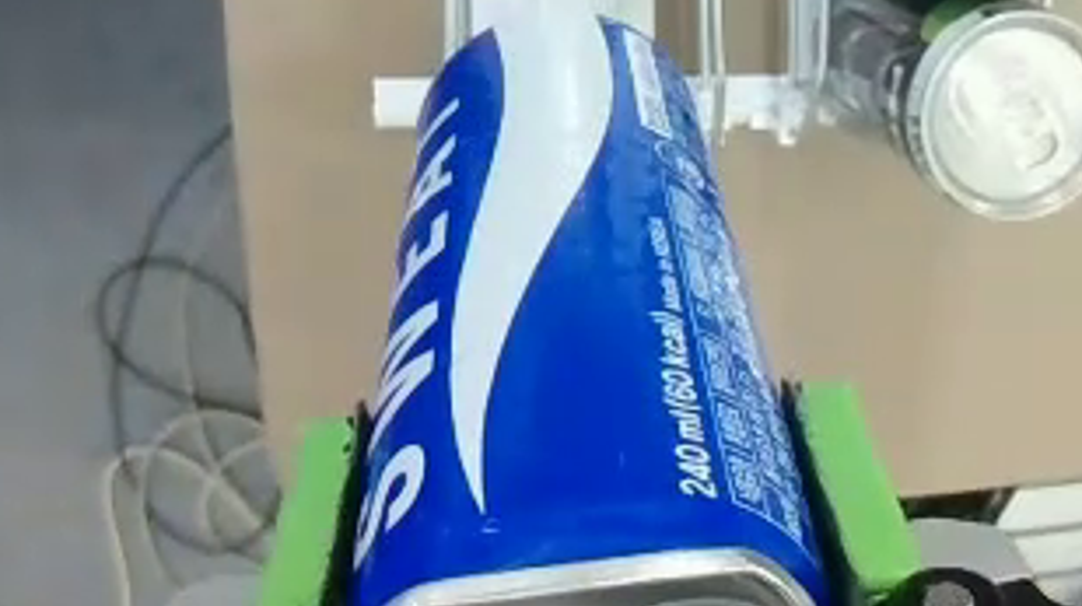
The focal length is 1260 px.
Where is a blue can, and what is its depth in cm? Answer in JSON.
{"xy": [586, 586], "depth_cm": 10.6}
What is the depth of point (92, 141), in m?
1.400
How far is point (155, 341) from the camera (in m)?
1.440
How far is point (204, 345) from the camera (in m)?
1.440
